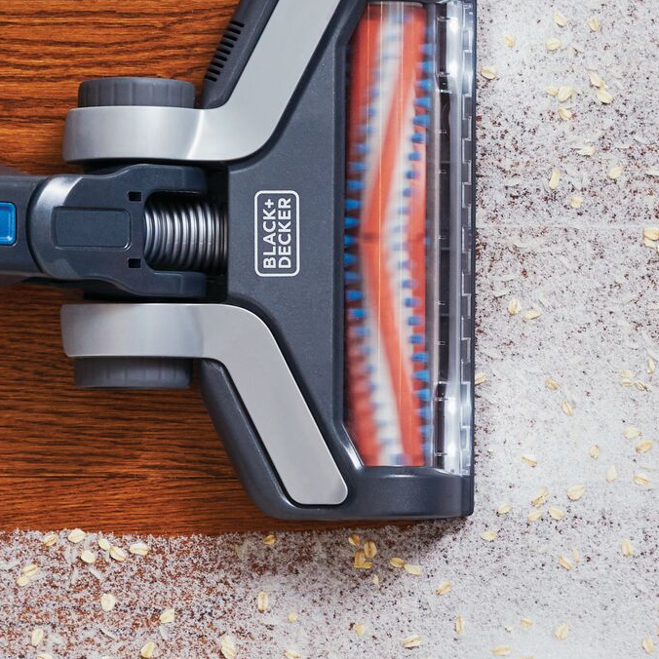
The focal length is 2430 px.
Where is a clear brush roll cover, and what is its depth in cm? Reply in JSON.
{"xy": [411, 233], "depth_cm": 107.3}
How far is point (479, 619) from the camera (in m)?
1.107
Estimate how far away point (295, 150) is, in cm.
107.2
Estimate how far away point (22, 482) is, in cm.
110.4
